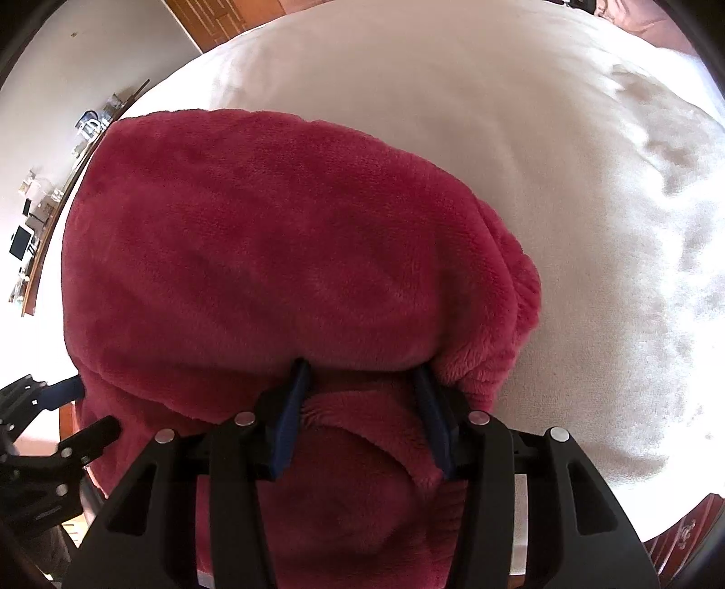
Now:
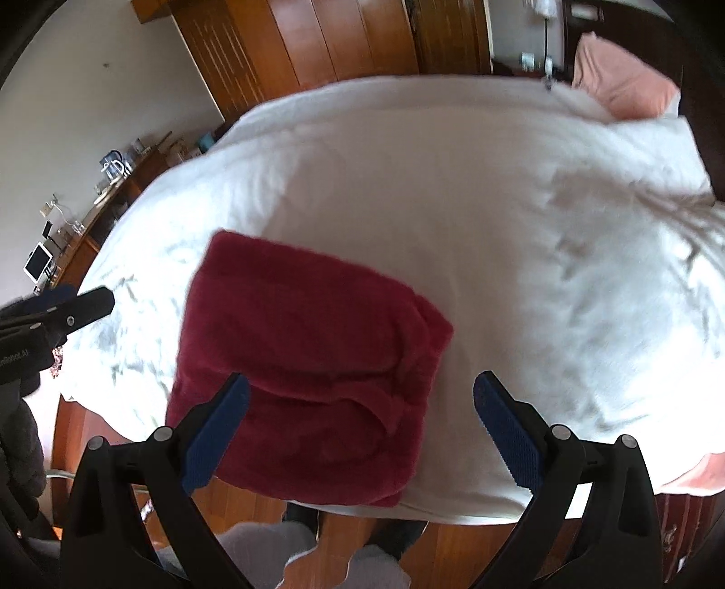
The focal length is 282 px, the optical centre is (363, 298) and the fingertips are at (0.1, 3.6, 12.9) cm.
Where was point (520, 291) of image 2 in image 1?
[612, 196]
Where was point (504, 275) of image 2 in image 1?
[586, 165]
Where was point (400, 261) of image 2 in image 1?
[410, 134]
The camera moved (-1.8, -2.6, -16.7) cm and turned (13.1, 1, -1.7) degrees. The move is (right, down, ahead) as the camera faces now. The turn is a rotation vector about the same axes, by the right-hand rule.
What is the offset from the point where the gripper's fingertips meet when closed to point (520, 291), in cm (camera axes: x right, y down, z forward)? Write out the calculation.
Match in image 1: (612, 196)
Lens distortion: too large to triangulate
Depth by eye ≈ 30.9 cm
Right of the camera ≈ 19.4 cm
Down from the camera ≈ -0.9 cm
From the fingertips = (right, down, depth) - fingertips = (19.4, -0.9, 30.9) - (0.1, 3.6, 12.9) = (19.3, -4.5, 18.0) cm
Would closing now pinch that exact spot? no
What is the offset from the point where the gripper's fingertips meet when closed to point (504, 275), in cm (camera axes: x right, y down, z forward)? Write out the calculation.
Match in image 1: (586, 165)
Lens distortion: too large to triangulate
Depth by eye ≈ 32.2 cm
Right of the camera ≈ 17.7 cm
Down from the camera ≈ -2.9 cm
From the fingertips = (right, down, depth) - fingertips = (17.7, -2.9, 32.2) - (0.1, 3.6, 12.9) = (17.6, -6.5, 19.3) cm
Would closing now pinch that exact spot? no
